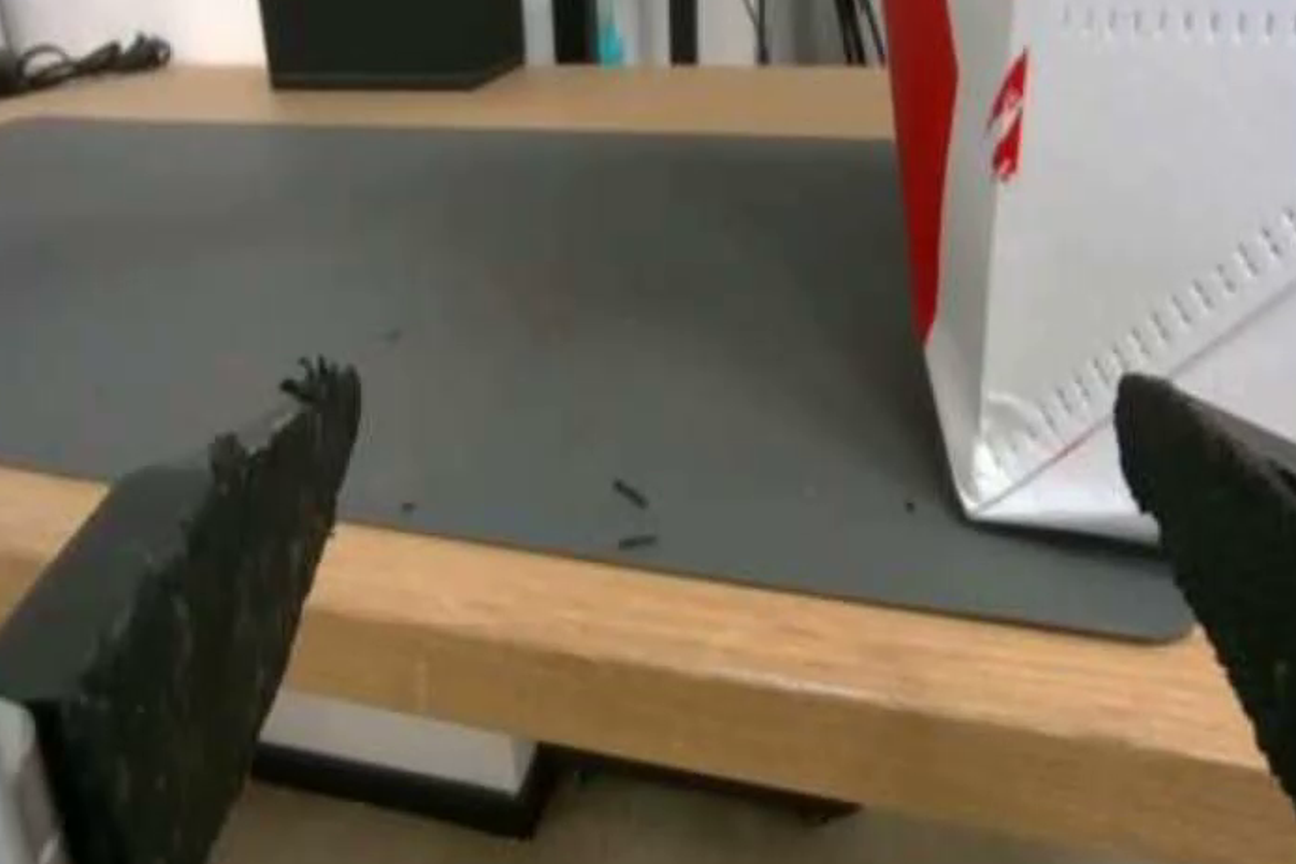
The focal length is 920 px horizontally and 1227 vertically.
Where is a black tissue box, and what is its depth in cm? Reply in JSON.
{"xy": [393, 12], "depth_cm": 77.5}
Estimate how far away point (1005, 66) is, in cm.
21.5
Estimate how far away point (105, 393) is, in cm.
35.0
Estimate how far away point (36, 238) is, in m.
0.49
